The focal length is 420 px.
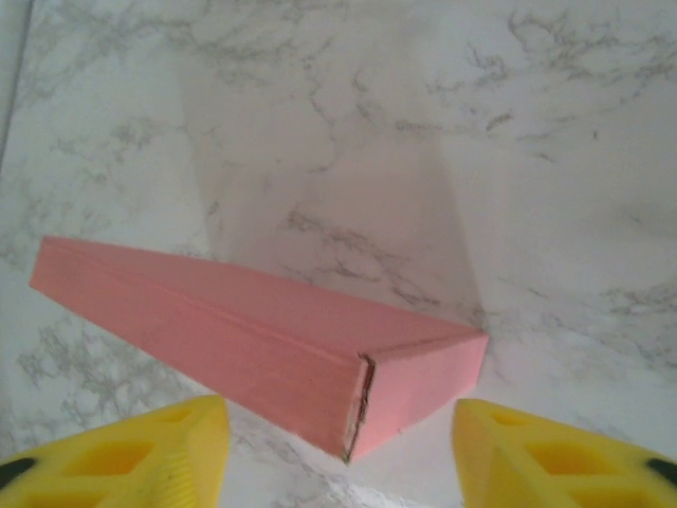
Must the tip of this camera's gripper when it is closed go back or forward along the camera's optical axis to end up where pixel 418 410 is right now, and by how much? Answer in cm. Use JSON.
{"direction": "forward", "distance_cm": 4.5}

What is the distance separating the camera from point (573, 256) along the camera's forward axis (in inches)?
7.92

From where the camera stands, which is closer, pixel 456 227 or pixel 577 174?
pixel 577 174

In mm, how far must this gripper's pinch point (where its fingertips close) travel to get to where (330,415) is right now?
13

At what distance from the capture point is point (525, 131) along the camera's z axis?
0.222 m

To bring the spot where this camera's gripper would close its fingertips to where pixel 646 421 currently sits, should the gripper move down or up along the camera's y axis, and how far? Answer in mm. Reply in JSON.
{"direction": "down", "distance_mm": 34}

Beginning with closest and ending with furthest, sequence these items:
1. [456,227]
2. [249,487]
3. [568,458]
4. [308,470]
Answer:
[568,458]
[456,227]
[308,470]
[249,487]

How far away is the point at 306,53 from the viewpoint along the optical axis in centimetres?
31.6

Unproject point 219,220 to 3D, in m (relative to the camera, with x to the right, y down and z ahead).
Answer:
(-0.096, -0.030, 0.337)

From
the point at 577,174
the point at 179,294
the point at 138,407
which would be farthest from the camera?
the point at 138,407

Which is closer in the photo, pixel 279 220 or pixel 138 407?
pixel 279 220

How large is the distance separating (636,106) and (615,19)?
0.160ft

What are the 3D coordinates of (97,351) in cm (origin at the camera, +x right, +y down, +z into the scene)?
(-23.2, 9.1, 39.8)

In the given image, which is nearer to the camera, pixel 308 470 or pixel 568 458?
pixel 568 458

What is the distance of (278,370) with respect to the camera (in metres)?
0.115

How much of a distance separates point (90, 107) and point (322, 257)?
0.392 meters

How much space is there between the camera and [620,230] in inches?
7.59

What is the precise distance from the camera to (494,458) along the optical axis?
0.230 feet

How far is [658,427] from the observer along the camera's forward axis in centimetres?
17.5

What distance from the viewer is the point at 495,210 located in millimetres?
224

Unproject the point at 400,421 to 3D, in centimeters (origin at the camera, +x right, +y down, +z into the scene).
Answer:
(1.9, 5.0, 12.7)

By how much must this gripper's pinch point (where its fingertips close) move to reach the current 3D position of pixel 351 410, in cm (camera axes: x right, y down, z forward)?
(0.3, 0.2, 1.0)

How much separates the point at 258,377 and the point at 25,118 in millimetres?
664

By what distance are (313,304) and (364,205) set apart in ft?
0.344

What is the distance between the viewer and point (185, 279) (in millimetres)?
170

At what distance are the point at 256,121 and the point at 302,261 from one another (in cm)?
12.8

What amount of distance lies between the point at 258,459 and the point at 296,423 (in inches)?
7.79
